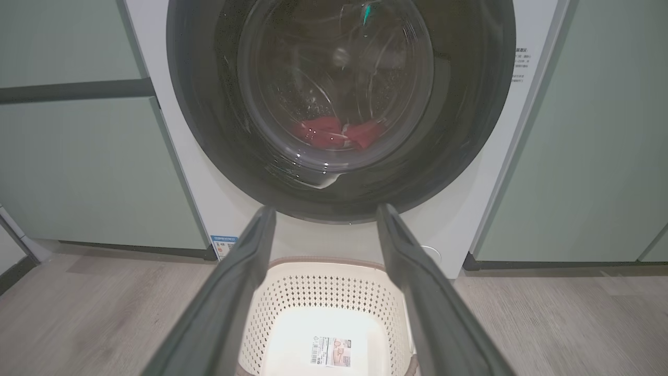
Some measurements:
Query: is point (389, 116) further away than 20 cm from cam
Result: Yes.
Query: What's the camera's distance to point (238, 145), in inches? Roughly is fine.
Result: 18 in.
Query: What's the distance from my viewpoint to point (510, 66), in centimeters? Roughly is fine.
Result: 34 cm.
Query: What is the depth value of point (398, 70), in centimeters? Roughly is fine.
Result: 43 cm.
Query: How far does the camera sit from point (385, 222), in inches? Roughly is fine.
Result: 4 in.
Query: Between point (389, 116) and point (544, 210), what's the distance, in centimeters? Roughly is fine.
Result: 40 cm.
